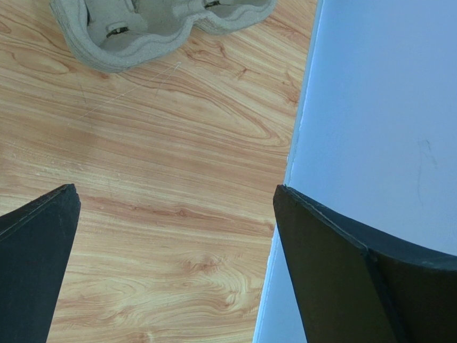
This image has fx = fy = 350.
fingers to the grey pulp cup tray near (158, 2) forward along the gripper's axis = 193 mm
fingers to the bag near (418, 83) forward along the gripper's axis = 237 mm
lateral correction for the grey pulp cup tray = left
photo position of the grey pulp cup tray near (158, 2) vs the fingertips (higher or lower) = higher
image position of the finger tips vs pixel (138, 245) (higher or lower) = higher
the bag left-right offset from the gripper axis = right: 282 mm
